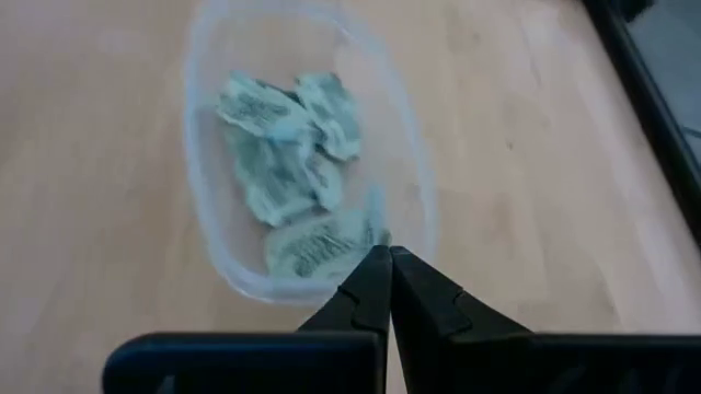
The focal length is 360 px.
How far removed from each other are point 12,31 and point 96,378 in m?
0.169

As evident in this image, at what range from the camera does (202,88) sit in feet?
0.623

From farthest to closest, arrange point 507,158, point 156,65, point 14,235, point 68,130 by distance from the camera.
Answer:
1. point 507,158
2. point 156,65
3. point 68,130
4. point 14,235

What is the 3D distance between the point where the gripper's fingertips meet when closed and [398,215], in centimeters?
8.9

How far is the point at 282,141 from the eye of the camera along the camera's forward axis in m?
0.183

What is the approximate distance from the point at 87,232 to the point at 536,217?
245 millimetres

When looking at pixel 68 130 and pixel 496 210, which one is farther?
pixel 496 210

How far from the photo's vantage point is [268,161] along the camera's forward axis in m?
0.177

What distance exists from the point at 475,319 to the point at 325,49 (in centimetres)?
21.6

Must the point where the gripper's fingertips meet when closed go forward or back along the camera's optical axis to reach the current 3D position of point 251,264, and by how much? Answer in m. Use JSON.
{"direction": "forward", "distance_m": 0.046}

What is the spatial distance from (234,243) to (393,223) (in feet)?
0.271

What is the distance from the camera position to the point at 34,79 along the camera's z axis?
0.163 m

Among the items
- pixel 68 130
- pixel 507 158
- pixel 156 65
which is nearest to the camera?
pixel 68 130

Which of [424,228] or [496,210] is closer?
[424,228]

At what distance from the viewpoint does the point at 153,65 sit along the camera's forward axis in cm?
18.7

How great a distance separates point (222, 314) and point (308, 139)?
0.095m

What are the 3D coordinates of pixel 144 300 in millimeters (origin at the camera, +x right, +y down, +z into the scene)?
(-82, 40, 138)

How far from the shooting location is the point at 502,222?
220 mm

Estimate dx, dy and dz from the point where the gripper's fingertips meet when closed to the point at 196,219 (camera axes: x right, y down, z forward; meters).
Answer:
(-0.081, -0.009, 0.049)

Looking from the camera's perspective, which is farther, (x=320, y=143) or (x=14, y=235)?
(x=320, y=143)

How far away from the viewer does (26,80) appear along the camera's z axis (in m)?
0.161

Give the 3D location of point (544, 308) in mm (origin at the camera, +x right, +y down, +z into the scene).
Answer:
(110, 62, 201)

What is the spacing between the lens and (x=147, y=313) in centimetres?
13.7

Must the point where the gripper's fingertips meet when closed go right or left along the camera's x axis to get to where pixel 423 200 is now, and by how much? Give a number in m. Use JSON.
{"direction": "right", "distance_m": 0.031}

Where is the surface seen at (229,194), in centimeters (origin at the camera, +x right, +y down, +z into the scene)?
(-5.8, -0.2, 16.7)

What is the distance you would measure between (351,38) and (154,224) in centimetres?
17.9

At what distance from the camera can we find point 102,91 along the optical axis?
0.561ft
